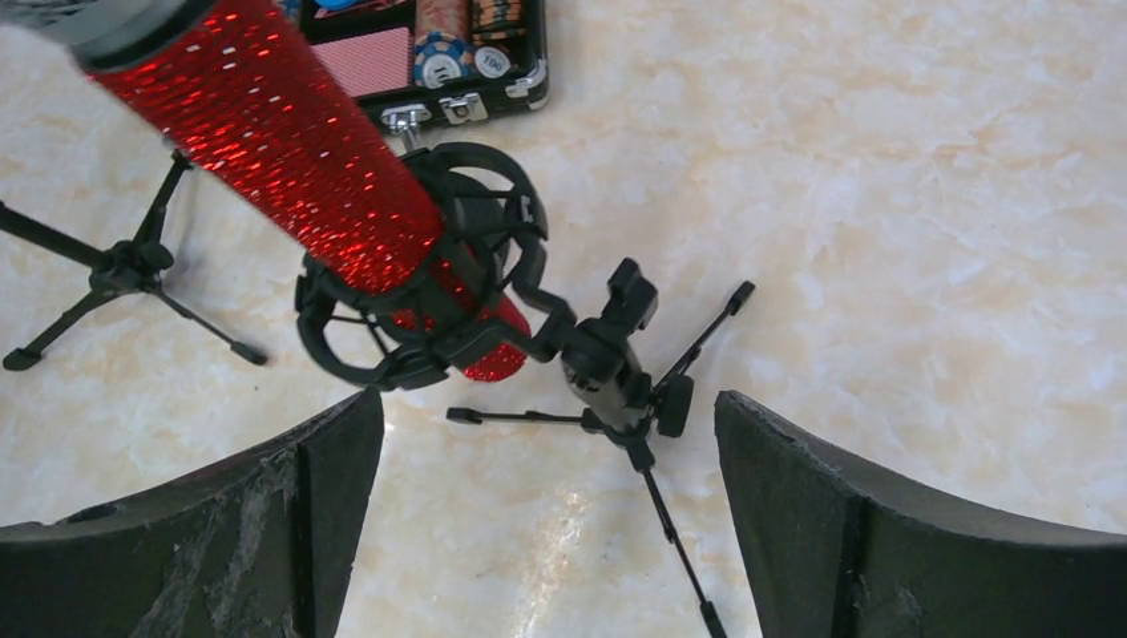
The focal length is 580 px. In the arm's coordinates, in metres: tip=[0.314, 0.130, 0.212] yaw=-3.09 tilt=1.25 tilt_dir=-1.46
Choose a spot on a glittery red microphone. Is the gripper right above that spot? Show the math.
Glittery red microphone: at (209, 65)
Going straight down, the gripper lands at: (617, 483)
Gap right in the picture ≈ -0.055 m
Gap up in the picture ≈ 0.054 m
Picture right, in the arm's axes = (cos(yaw), sin(yaw)) = (cos(-3.09), sin(-3.09)) = (-0.999, -0.052)
Picture up, in the arm's axes = (-sin(yaw), cos(yaw)) = (0.052, -0.999)
Move = gap right * picture right + gap up * picture up = -0.055 * (-0.999, -0.052) + 0.054 * (0.052, -0.999) = (0.058, -0.051) m
Target = tip + move = (0.314, 0.130) + (0.058, -0.051) = (0.372, 0.079) m
Distance to move = sqrt(0.058^2 + (-0.051)^2) = 0.077 m
Lined up (within 0.02 m)? 0.077 >= 0.02, so no
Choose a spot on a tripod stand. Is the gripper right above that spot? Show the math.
Tripod stand: at (126, 266)
Going straight down, the gripper lands at: (617, 483)
Gap right in the picture ≈ -0.333 m
Gap up in the picture ≈ 0.147 m
Picture right, in the arm's axes = (cos(yaw), sin(yaw)) = (cos(-3.09), sin(-3.09)) = (-0.999, -0.052)
Picture up, in the arm's axes = (-sin(yaw), cos(yaw)) = (0.052, -0.999)
Move = gap right * picture right + gap up * picture up = -0.333 * (-0.999, -0.052) + 0.147 * (0.052, -0.999) = (0.340, -0.130) m
Target = tip + move = (0.314, 0.130) + (0.340, -0.130) = (0.654, 0.000) m
Distance to move = sqrt(0.340^2 + (-0.130)^2) = 0.364 m
Lined up (within 0.02 m)? 0.364 >= 0.02, so no
